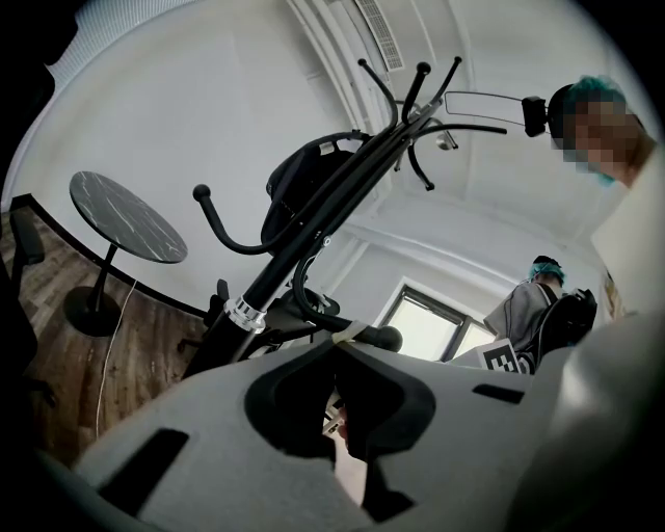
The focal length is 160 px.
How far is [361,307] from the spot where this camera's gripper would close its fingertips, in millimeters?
1850

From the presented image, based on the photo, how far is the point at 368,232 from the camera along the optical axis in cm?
196.2

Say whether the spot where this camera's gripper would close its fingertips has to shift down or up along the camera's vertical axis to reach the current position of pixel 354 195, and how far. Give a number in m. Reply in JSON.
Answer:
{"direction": "up", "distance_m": 0.140}

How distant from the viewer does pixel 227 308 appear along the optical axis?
149 millimetres

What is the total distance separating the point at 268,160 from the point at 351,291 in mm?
1742

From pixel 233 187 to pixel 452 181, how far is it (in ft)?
8.935

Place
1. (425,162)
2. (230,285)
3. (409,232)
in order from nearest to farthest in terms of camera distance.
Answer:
(230,285) → (409,232) → (425,162)

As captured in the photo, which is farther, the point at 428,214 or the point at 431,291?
the point at 428,214

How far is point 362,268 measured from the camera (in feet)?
6.882

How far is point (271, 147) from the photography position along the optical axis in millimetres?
1226

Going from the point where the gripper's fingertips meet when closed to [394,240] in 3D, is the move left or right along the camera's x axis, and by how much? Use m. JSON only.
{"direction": "right", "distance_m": 0.706}

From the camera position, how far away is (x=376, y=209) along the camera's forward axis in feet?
6.951

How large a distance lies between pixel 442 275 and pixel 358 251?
111.7 cm

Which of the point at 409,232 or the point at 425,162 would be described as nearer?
the point at 409,232

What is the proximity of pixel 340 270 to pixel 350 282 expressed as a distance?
0.676 ft

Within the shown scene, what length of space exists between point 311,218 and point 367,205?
2.226 meters

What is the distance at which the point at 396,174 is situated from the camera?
225.6cm

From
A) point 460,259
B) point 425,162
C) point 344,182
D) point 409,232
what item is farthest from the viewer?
point 425,162

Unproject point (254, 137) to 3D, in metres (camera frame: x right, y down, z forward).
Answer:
(-0.703, -1.139, 1.082)

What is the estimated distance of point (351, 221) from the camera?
2057 millimetres

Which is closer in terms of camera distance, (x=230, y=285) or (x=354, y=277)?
(x=230, y=285)

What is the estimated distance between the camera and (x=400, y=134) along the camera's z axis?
0.211 meters

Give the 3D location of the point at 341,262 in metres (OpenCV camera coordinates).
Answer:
(0.114, -0.038, 2.133)

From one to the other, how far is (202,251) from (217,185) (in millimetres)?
580

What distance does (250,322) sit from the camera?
0.155m

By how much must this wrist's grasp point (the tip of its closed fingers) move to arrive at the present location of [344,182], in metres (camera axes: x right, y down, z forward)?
(0.007, -0.160, 0.078)

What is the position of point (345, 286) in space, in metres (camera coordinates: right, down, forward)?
(0.166, 0.281, 2.054)
